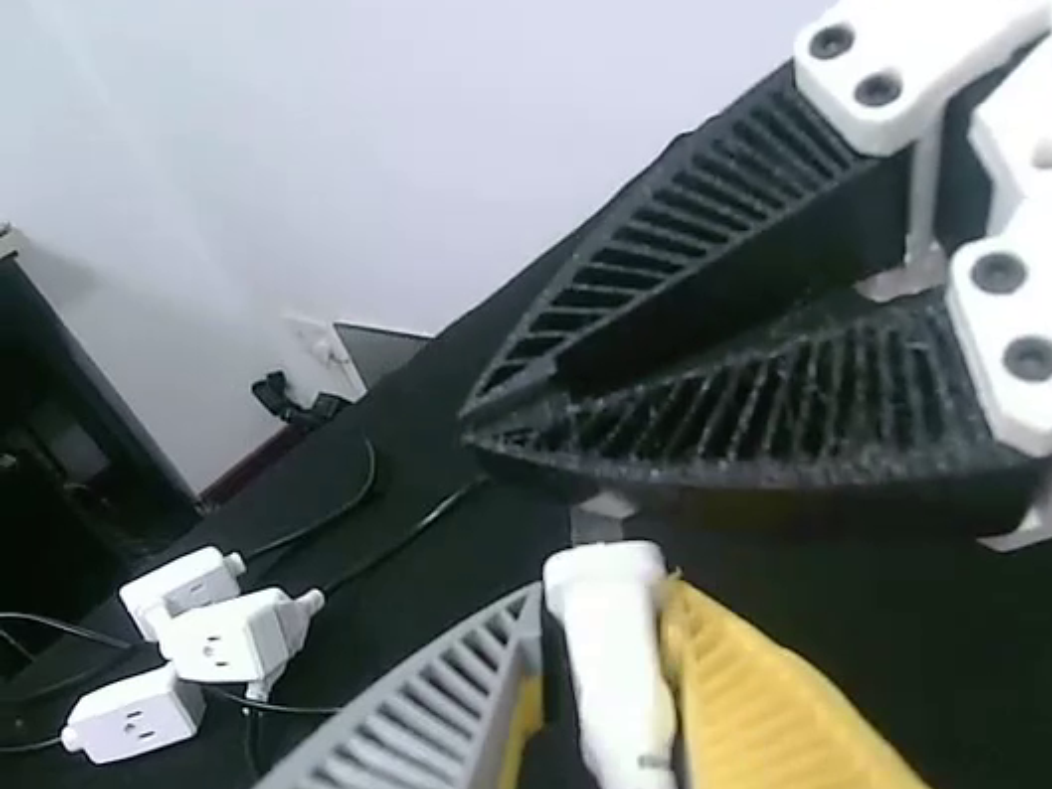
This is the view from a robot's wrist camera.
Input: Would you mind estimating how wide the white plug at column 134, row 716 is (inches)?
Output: 1.5 in
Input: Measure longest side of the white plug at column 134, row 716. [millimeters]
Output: 69 mm
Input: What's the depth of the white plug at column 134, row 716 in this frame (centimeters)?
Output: 44.2 cm
